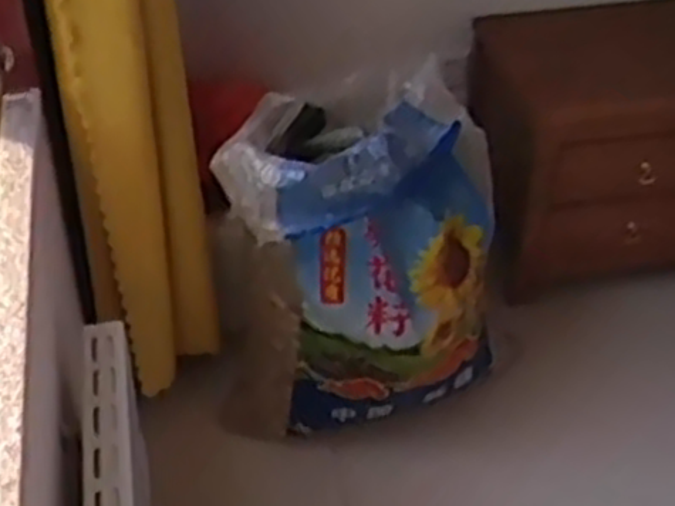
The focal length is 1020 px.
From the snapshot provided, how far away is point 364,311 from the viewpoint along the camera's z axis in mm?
1612

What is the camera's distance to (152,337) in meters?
1.78

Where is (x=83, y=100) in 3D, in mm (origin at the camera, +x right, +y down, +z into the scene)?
(-380, -228, 1510)

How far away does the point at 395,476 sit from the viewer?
6.582 feet

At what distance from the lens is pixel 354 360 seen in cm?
166.2

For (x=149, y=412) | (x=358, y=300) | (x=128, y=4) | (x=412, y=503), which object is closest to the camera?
(x=128, y=4)

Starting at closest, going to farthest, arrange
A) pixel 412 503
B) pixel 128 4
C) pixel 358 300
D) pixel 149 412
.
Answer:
1. pixel 128 4
2. pixel 358 300
3. pixel 149 412
4. pixel 412 503

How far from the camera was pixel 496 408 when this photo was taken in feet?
6.53

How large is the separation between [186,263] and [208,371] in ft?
0.78

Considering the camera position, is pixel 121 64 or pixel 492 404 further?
pixel 492 404

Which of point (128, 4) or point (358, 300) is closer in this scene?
point (128, 4)

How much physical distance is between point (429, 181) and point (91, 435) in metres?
0.68

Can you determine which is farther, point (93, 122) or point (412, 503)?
point (412, 503)

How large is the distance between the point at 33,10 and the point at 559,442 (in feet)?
4.19

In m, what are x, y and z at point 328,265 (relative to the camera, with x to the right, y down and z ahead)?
(-0.013, 0.019, 1.582)

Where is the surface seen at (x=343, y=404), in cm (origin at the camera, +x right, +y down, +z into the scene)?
(0.9, 26.0, 176.1)

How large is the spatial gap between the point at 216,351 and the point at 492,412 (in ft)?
1.78

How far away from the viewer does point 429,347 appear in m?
1.69

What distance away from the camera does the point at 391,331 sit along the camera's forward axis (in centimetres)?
163.5

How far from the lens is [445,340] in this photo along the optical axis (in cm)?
170.7

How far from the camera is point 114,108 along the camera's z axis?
151.6cm

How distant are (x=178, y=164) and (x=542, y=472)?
97.7 cm

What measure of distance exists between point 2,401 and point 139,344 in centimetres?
72.5
